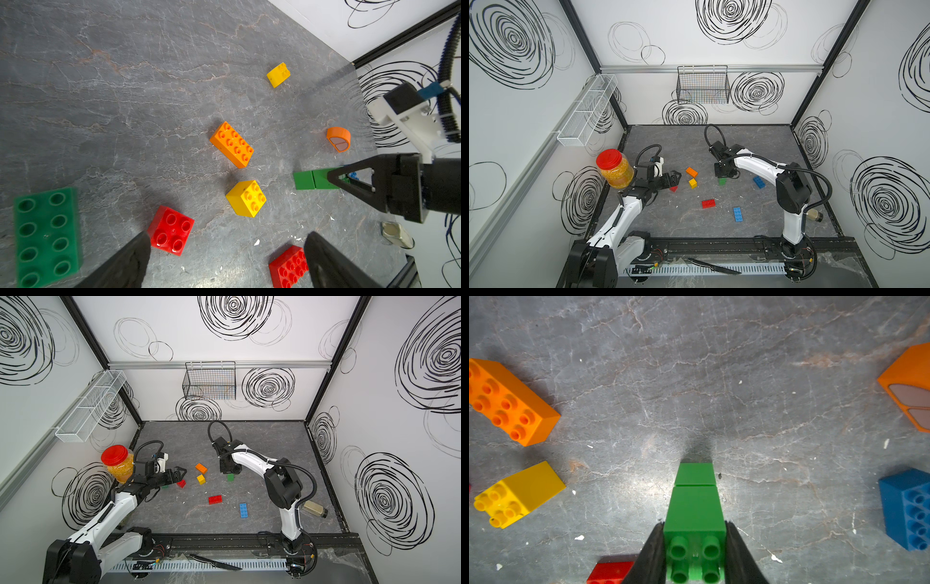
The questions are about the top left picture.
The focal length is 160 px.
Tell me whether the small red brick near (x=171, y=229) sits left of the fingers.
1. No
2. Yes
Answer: 2
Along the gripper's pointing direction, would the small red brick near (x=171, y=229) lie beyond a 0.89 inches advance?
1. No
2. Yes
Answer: 2
